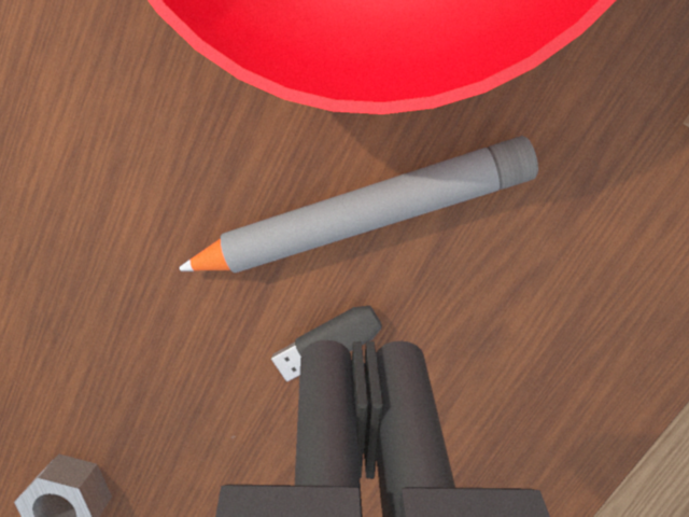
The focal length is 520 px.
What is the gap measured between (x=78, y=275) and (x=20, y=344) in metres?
0.044

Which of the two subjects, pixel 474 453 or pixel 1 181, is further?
pixel 474 453

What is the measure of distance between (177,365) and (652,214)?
0.645ft

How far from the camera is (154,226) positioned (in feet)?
0.674

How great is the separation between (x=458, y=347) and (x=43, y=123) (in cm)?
18.6

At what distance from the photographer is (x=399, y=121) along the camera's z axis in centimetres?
19.2

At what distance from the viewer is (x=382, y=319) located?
213 mm

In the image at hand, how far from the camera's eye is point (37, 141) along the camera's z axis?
0.197 m

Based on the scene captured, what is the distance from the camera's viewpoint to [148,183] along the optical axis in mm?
201

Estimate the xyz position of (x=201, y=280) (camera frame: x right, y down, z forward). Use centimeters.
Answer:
(-5.8, 0.9, 21.1)

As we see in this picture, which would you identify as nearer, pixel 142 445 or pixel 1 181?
pixel 1 181

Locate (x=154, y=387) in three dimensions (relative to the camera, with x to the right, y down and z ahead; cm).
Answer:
(-8.3, 5.6, 22.5)

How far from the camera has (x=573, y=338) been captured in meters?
0.213

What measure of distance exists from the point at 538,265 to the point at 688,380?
78 millimetres

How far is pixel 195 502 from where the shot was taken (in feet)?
0.790

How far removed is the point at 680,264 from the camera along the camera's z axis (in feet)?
0.670
